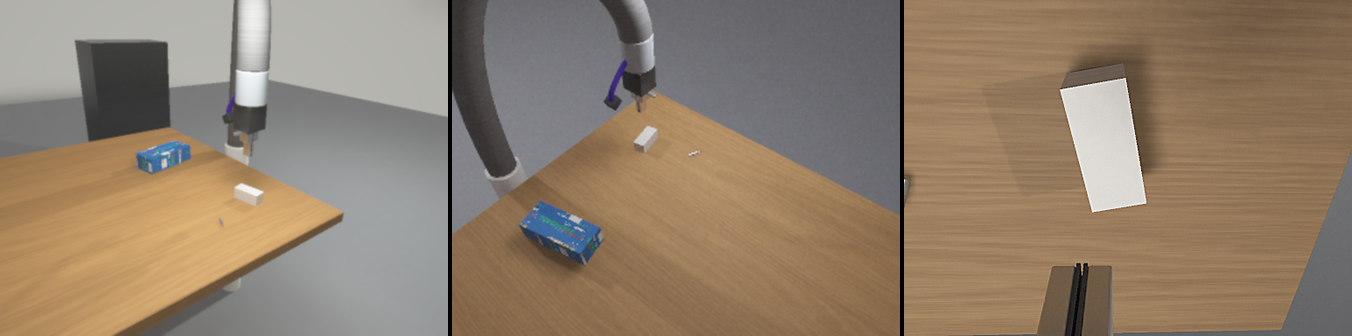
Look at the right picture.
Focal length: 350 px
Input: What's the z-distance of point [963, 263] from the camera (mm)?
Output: Its depth is about 253 millimetres.
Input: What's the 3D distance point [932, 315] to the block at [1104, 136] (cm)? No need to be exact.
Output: My estimate is 22 centimetres.
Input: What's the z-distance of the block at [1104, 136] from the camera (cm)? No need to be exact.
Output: 18 centimetres or so.
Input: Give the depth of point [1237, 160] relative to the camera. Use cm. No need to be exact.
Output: 22 centimetres from the camera.
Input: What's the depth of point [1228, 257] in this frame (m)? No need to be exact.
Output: It's about 0.26 metres away.
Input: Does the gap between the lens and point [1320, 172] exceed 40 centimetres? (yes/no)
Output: no
